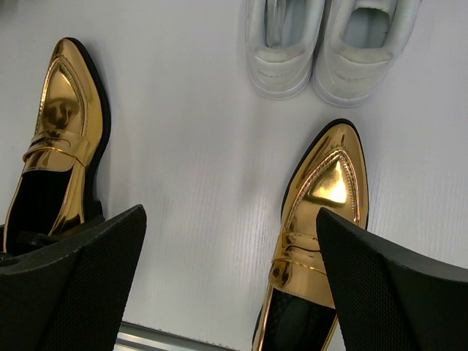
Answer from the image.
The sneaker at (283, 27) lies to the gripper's right.
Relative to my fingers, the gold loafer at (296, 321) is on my right.
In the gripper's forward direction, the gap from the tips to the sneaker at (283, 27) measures 8.8 in.
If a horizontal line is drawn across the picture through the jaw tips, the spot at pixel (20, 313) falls below it.
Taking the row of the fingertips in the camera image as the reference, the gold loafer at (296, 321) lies below it.
